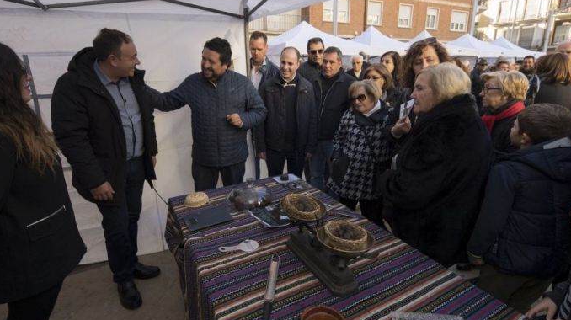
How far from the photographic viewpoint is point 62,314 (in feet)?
7.80

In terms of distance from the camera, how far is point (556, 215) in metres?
1.47

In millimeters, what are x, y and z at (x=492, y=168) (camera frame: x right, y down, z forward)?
(1094, 41, 1575)

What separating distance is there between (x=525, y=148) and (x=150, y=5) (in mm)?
3046

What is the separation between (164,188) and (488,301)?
2895 millimetres

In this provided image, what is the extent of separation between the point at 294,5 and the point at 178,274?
2.72 metres

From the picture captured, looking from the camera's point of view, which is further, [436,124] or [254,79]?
[254,79]

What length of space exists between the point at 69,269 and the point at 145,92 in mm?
1358

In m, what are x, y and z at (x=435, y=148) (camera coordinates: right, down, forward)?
(0.77, -0.06, 1.53)

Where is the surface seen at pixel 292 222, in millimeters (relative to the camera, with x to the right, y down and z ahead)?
(39, 324, 1573)

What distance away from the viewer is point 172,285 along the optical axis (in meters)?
2.67

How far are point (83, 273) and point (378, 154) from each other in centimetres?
290

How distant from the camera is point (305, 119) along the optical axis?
10.8 feet

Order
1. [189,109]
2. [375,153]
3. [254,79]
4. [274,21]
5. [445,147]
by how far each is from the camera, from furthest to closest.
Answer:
[274,21] → [254,79] → [189,109] → [375,153] → [445,147]

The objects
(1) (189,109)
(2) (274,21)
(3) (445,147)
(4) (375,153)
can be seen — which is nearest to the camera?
(3) (445,147)

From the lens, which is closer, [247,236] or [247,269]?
[247,269]

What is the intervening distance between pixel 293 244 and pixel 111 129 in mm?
1476

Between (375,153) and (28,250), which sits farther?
(375,153)

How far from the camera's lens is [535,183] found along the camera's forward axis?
4.79 ft

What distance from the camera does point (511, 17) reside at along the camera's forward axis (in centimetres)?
3068

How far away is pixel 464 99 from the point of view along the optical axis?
154 cm

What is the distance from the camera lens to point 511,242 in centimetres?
155

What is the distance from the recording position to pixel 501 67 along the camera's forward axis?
5642 mm
